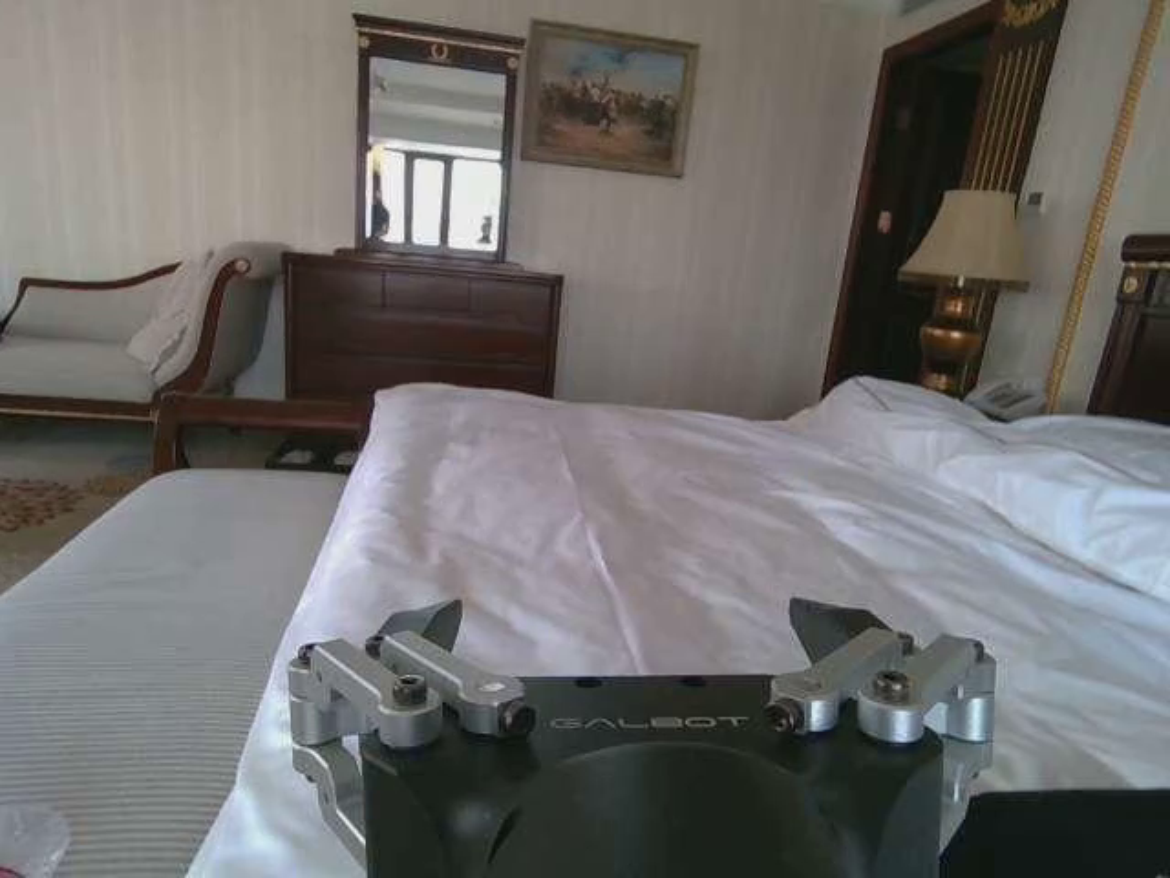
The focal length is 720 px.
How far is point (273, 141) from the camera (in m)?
3.219
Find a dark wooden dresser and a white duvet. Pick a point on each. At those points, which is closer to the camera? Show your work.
Dark wooden dresser: at (372, 321), depth ≈ 305.9 cm
White duvet: at (607, 540), depth ≈ 92.9 cm
Comparison: 92.9 < 305.9
Closer to the camera: white duvet
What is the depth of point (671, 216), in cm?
362.6
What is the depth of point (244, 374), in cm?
340.3
